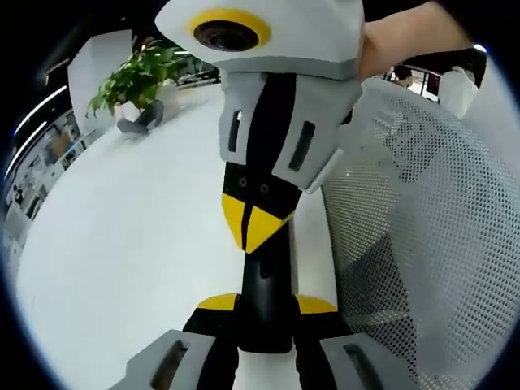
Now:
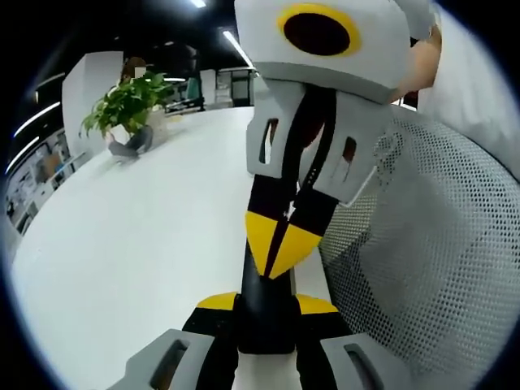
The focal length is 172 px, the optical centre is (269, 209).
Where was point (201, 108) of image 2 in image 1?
[217, 80]
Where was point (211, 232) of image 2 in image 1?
[219, 218]
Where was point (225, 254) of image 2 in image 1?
[232, 243]
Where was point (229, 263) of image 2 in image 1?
[236, 253]
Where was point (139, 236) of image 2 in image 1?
[146, 220]
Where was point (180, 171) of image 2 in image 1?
[191, 148]
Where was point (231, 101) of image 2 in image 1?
hidden
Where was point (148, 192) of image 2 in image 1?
[157, 171]
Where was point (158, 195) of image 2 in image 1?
[166, 174]
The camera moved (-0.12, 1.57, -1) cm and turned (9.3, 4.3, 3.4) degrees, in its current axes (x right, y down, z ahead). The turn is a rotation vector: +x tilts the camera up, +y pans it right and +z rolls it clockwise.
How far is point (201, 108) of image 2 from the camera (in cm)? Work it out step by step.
In image 1: (217, 80)
Lens distortion: too large to triangulate
Estimated depth ≈ 144.7 cm
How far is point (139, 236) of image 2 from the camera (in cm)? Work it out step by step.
In image 1: (146, 220)
Lens distortion: too large to triangulate
Estimated depth ≈ 16.9 cm
